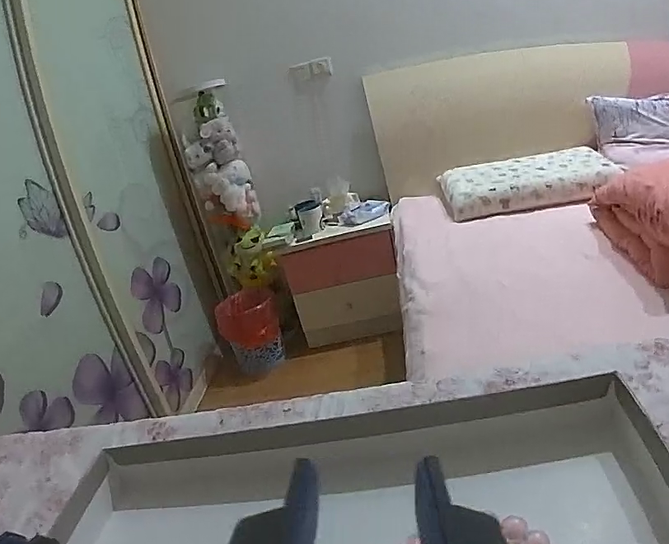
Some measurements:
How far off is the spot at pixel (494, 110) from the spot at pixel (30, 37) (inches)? 69.8 inches
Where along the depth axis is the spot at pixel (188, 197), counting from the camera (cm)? 225.7 centimeters
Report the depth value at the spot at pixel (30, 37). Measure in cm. 126.6 centimeters
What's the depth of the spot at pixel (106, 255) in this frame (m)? 1.589 meters
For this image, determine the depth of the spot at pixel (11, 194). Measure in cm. 121.2 centimeters
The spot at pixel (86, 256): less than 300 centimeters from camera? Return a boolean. True
